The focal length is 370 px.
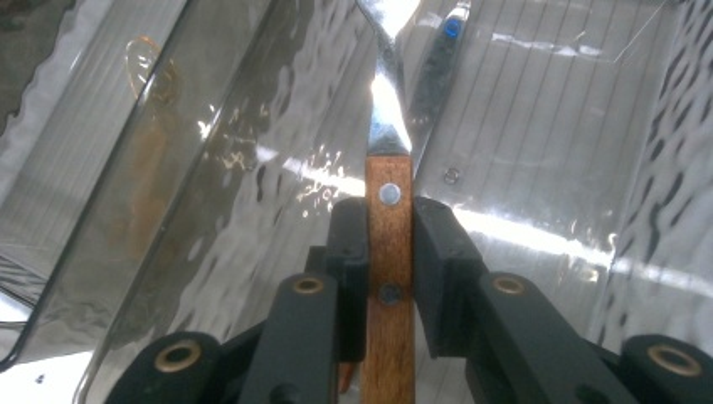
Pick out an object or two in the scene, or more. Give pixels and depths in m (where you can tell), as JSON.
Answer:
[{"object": "fork", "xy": [389, 244], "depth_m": 0.083}, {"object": "wooden handle", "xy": [387, 278], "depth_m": 0.081}, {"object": "bin wall", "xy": [209, 169]}]

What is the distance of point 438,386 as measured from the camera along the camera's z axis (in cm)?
15.8

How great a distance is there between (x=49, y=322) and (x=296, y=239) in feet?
0.326

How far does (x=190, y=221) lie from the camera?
0.128 meters

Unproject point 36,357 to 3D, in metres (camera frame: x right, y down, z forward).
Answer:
(-0.105, 0.051, 0.120)

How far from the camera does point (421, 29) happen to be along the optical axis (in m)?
0.200

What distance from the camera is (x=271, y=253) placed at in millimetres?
187

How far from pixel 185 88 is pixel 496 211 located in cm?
14.4

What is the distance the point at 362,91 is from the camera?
7.80 inches

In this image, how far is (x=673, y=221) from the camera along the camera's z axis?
4.80 inches

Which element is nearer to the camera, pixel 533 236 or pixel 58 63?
pixel 533 236

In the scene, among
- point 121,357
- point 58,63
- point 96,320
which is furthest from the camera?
point 58,63

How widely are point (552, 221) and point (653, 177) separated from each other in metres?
0.040

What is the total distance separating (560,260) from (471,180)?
5.2cm

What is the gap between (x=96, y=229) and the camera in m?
0.126

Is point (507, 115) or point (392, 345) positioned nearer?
point (392, 345)

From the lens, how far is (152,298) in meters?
0.120

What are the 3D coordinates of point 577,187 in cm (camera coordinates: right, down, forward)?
(10.1, -0.6, 16.5)
